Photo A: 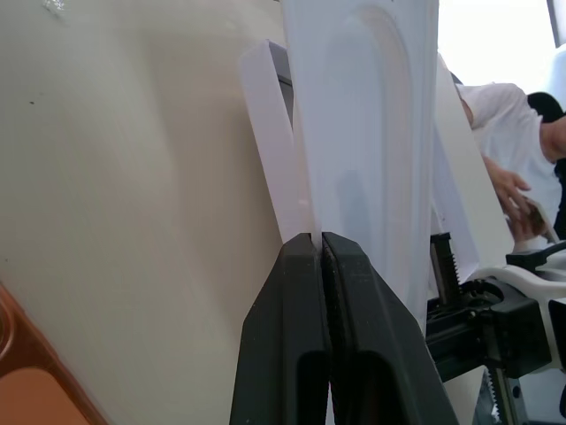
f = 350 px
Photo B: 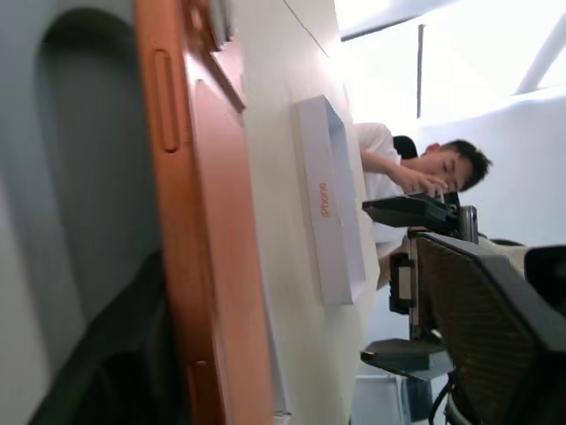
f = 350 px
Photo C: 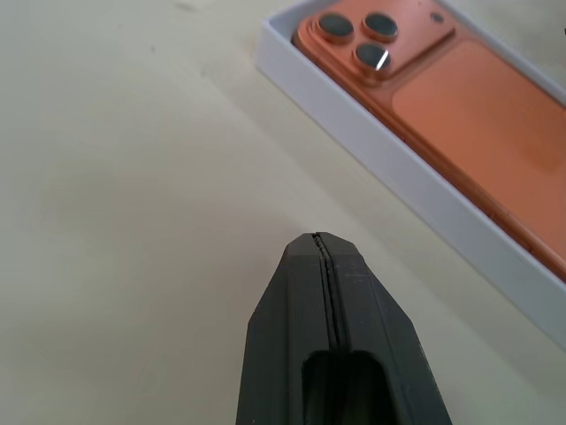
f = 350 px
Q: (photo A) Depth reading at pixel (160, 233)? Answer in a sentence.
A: Judging by eye, pixel (160, 233) is 5.8 inches from the camera.
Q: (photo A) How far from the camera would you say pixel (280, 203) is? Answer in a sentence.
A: Relative to the camera, pixel (280, 203) sits at a depth of 7.0 inches.
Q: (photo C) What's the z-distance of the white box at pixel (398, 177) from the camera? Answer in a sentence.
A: The camera's distance to the white box at pixel (398, 177) comes out to 4.9 inches.
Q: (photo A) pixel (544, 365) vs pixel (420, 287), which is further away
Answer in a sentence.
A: Between pixel (544, 365) and pixel (420, 287), the greater distance from the camera belongs to pixel (544, 365).
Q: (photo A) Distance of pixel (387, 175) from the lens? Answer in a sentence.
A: Judging by eye, pixel (387, 175) is 5.6 inches from the camera.
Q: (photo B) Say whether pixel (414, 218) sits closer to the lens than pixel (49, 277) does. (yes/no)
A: No
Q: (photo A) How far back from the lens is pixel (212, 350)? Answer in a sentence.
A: The estimated depth of pixel (212, 350) from the camera is 5.9 inches.
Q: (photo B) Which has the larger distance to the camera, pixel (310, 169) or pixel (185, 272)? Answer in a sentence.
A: From the camera's viewpoint, the farther of pixel (310, 169) and pixel (185, 272) is pixel (310, 169).
